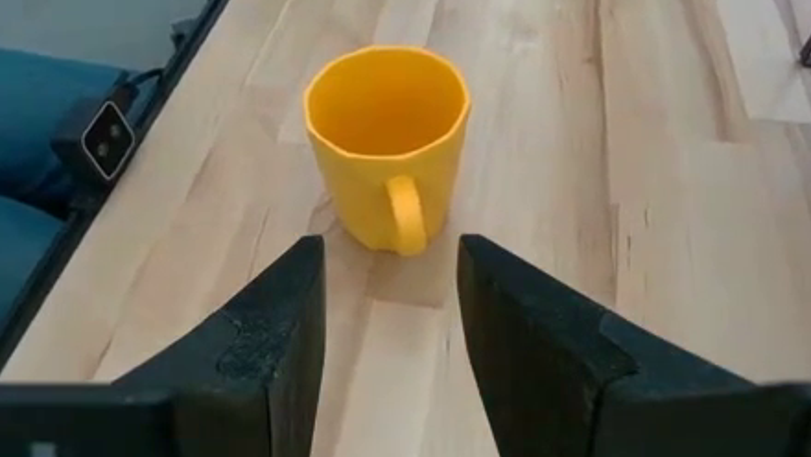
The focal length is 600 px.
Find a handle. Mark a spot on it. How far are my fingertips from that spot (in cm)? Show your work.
Where the fingertips would meet: at (398, 259), depth: about 10.9 cm
Handle: at (402, 187), depth: about 29.9 cm
Forward = object depth - fingertip depth = 29.9 - 10.9 = 19.0 cm
Right of the fingertips: about 2.1 cm
Down from the fingertips: about -0.4 cm
Total distance = sqrt(forward^2 + right^2 + down^2) = sqrt(19.0^2 + 2.1^2 + (-0.4)^2) = 19.1 cm
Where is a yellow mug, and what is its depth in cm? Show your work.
Location: (389, 94)
Edge pixels: (361, 239), (397, 47)
Apparent size = sqrt((397 - 361)^2 + (239 - 47)^2) = 195 px
True size: about 11.5 cm
Distance from the camera = focal length * true size / apparent size = 600 * 11.5 / 195 = 35.4 cm
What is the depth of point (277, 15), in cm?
55.1
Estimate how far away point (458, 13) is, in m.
0.53
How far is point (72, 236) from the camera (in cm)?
40.5
